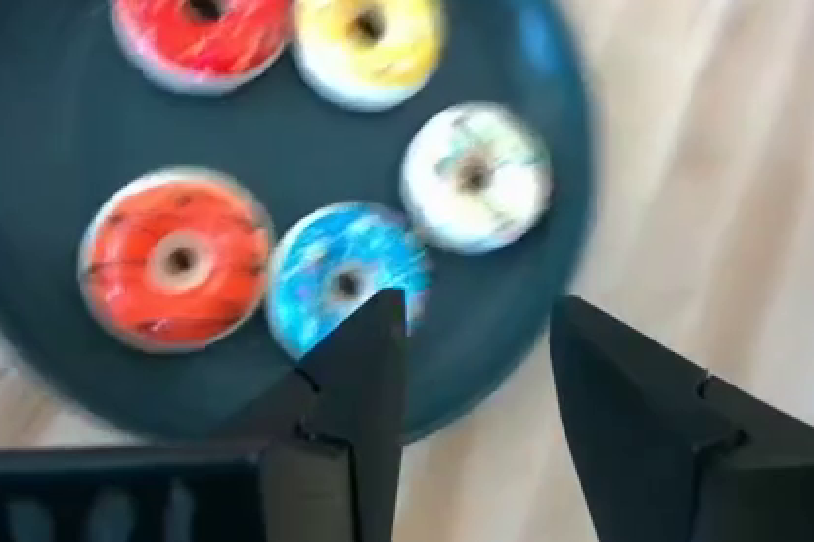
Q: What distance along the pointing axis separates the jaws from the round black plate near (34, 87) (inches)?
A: Estimated 3.5 in.
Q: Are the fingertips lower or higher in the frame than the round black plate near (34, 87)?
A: The fingertips are lower in the frame.
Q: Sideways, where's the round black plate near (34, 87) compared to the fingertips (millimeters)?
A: It's 126 mm to the left.
